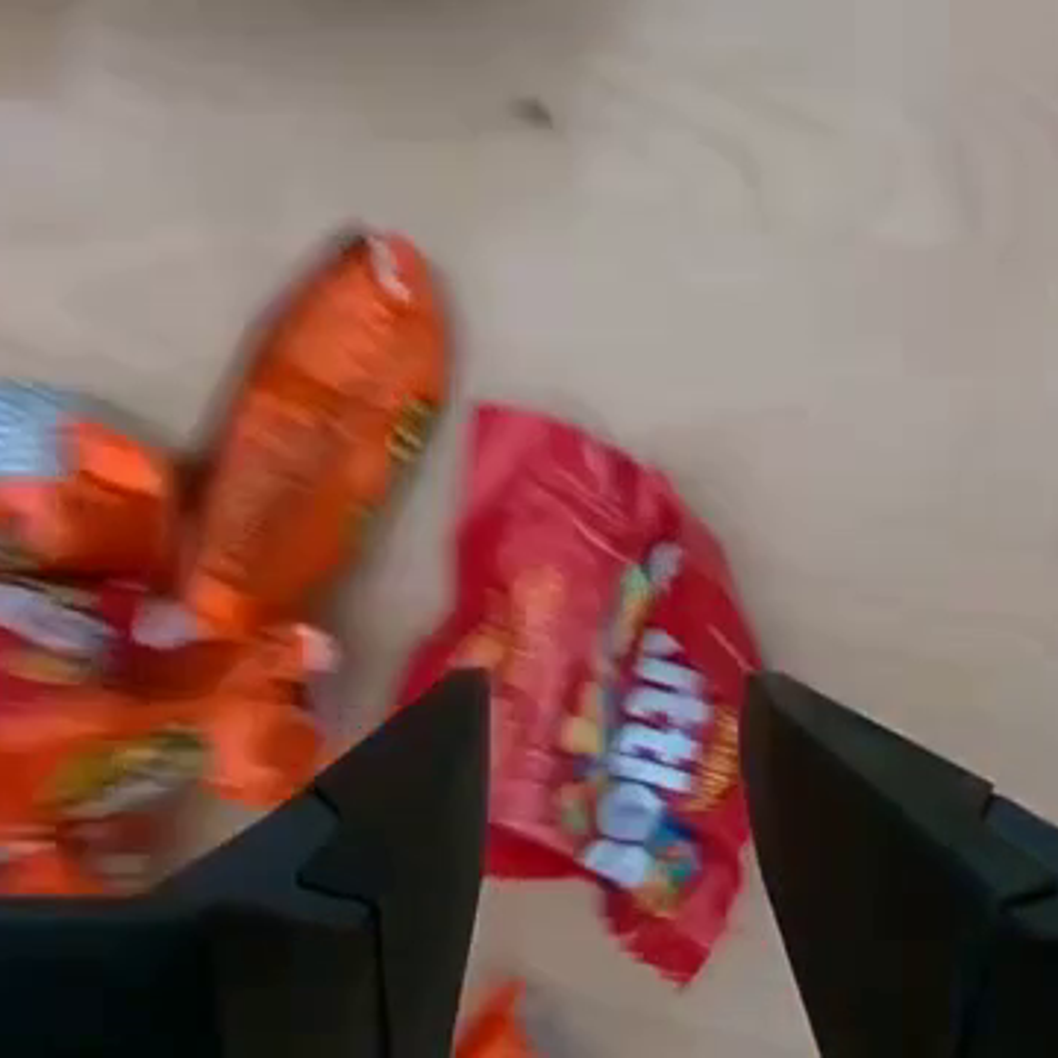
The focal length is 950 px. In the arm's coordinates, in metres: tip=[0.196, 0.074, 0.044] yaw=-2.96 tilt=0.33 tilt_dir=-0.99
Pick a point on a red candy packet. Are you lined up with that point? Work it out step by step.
Red candy packet: at (595, 615)
Spot straight below the gripper: (633, 634)
Error right in the image: about -0.006 m
Error up in the image: about 0.003 m
Image right, in the arm's axes = (cos(yaw), sin(yaw)) = (cos(-2.96), sin(-2.96)) = (-0.984, -0.181)
Image up, in the arm's axes = (-sin(yaw), cos(yaw)) = (0.181, -0.984)
Move = error right * image right + error up * image up = -0.006 * (-0.984, -0.181) + 0.003 * (0.181, -0.984) = (0.006, -0.002) m
Target = tip + move = (0.196, 0.074) + (0.006, -0.002) = (0.202, 0.072) m
Distance to move = sqrt(0.006^2 + (-0.002)^2) = 0.006 m
Lined up (within 0.02 m)? 0.006 < 0.02, so yes
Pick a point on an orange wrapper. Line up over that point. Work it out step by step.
Orange wrapper: at (345, 380)
Spot straight below the gripper: (633, 634)
Error right in the image: about -0.047 m
Error up in the image: about 0.042 m
Image right, in the arm's axes = (cos(yaw), sin(yaw)) = (cos(-2.96), sin(-2.96)) = (-0.984, -0.181)
Image up, in the arm's axes = (-sin(yaw), cos(yaw)) = (0.181, -0.984)
Move = error right * image right + error up * image up = -0.047 * (-0.984, -0.181) + 0.042 * (0.181, -0.984) = (0.054, -0.033) m
Target = tip + move = (0.196, 0.074) + (0.054, -0.033) = (0.250, 0.041) m
Distance to move = sqrt(0.054^2 + (-0.033)^2) = 0.063 m
Lined up before moving (within 0.02 m)? 0.063 >= 0.02, so no
